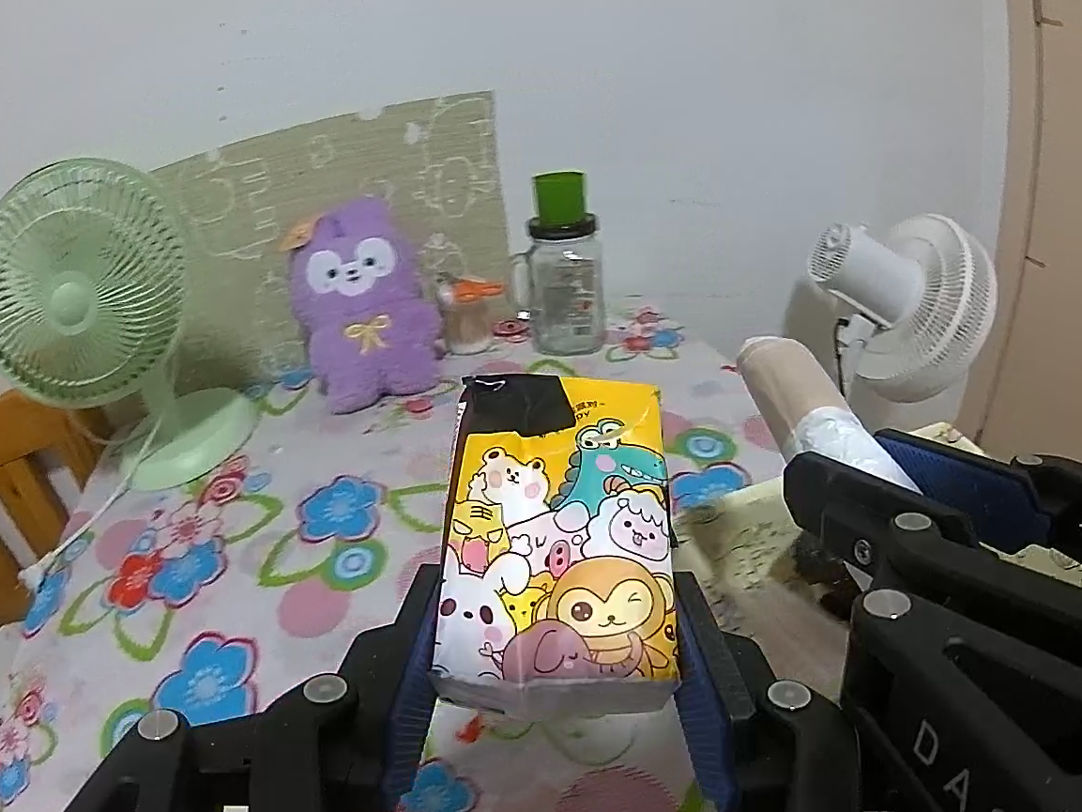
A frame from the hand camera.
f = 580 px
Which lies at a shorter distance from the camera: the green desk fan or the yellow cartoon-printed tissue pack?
The yellow cartoon-printed tissue pack
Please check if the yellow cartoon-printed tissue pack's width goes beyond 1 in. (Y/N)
Y
